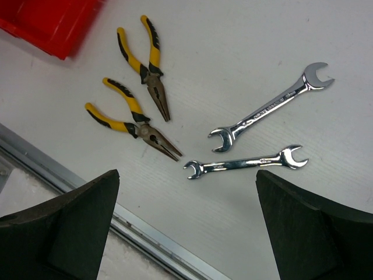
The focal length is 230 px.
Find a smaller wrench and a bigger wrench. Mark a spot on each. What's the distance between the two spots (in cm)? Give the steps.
Smaller wrench: at (245, 163), depth ≈ 28.3 cm
Bigger wrench: at (271, 105), depth ≈ 28.5 cm
Gap across the image ≈ 8.0 cm
Depth gap = 28.5 − 28.3 = 0.2 cm
Straight-line distance = √(gap across the image² + depth gap²) = √(8.0² + 0.2²) = 8.0 cm
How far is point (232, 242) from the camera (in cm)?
27.8
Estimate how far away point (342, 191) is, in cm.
25.6
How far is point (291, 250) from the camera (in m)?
0.099
